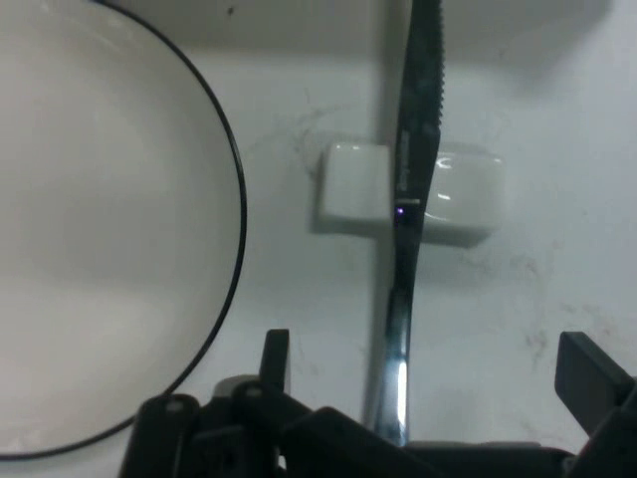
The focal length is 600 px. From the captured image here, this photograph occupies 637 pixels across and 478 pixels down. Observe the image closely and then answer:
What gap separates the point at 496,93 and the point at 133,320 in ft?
0.598

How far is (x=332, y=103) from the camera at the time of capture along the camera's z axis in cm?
26.2

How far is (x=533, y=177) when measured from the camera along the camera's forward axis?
0.852 ft

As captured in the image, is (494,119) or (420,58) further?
(494,119)

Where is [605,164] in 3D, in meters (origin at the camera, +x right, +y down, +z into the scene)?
(0.123, -0.032, 0.260)

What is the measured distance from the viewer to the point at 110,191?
25.7cm

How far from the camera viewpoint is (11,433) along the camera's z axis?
0.236 m

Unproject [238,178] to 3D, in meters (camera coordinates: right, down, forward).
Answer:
(-0.031, -0.023, 0.231)

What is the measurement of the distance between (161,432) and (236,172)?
0.136m

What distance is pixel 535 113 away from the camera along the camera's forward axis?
0.262 metres

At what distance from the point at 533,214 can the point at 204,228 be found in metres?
0.140

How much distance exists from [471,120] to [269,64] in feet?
0.298

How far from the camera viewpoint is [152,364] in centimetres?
24.5

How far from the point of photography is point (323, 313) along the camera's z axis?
0.256 metres

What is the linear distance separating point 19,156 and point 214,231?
89 millimetres

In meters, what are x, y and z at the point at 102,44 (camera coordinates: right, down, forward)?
(-0.090, -0.081, 0.253)

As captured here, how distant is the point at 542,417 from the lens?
254 millimetres

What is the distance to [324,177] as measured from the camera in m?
0.246
